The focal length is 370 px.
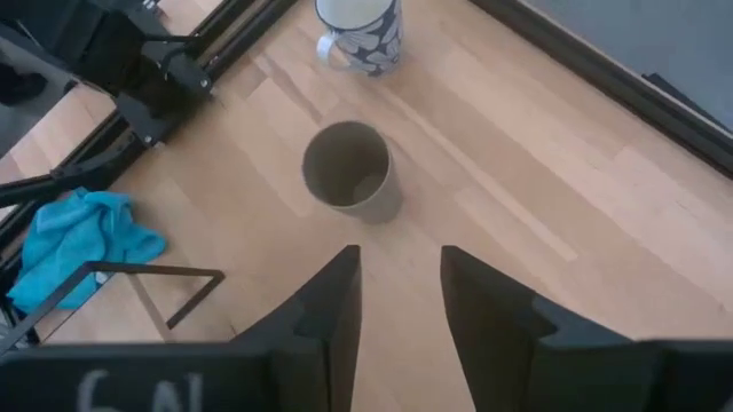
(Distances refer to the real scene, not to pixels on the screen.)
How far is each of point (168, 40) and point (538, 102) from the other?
48.1cm

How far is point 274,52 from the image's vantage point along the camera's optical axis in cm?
51.2

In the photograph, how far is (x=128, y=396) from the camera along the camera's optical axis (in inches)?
1.49

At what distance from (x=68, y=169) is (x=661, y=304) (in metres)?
0.696

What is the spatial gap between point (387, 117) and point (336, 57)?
0.114 m

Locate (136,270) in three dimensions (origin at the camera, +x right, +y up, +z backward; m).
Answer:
(-0.202, -0.057, -0.326)

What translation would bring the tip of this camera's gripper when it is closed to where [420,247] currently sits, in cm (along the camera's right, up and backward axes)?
(4.9, -2.7, -29.8)

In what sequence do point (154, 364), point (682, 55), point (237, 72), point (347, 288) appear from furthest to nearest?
point (682, 55) > point (237, 72) > point (347, 288) > point (154, 364)

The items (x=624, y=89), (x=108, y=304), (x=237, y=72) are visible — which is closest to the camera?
(x=108, y=304)

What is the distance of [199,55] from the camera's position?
0.532 metres

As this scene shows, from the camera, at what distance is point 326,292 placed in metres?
0.078

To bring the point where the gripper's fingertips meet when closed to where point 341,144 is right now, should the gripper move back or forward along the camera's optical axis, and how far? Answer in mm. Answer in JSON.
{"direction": "forward", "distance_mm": 237}

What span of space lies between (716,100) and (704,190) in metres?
1.177

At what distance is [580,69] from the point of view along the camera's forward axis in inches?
15.76

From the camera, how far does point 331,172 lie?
363mm

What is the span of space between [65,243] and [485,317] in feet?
1.899

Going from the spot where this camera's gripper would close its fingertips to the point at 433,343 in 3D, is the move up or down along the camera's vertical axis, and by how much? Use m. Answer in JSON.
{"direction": "down", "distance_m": 0.124}

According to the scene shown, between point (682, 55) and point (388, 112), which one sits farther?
point (682, 55)

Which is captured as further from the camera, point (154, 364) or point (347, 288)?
point (347, 288)

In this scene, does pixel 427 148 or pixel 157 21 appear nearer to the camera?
pixel 427 148

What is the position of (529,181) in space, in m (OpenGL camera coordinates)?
(0.174, 0.027, -0.396)

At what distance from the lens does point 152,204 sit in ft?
1.658

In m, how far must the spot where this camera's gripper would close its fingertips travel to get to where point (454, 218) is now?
0.309

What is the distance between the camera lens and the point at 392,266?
411 mm

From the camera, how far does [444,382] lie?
374 mm

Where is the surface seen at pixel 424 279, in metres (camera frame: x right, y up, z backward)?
(0.062, -0.079, -0.400)

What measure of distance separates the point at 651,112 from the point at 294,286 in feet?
1.376
